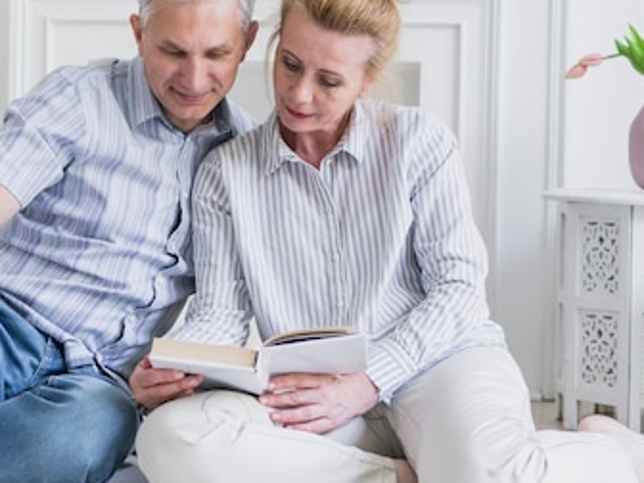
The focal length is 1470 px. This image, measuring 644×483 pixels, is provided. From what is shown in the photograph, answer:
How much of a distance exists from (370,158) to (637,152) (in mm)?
958

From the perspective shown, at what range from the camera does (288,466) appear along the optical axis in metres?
1.81

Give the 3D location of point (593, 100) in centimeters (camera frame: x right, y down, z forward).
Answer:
(59, -31, 324)

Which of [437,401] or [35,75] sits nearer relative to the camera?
[437,401]

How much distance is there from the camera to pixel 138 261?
2.07 meters

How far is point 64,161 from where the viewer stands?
2.02 metres

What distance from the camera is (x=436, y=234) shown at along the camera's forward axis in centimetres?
199

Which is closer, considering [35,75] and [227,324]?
[227,324]

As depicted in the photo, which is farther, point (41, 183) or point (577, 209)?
point (577, 209)

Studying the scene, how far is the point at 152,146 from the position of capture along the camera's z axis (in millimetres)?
2076

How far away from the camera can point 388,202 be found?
1.99m

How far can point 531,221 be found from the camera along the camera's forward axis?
3.15 m

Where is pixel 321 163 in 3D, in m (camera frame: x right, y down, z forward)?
(0.00, -0.11, 2.01)

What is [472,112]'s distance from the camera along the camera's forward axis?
3.16 metres

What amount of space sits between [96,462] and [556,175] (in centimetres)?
154

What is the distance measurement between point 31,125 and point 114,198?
0.16 meters

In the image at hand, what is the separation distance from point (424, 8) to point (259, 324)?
131 cm

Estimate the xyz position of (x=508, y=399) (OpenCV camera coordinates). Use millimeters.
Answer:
(231, 196, 1860)

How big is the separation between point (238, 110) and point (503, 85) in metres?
1.04

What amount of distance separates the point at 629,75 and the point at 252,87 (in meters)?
0.82

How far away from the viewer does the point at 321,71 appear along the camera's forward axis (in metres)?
1.92
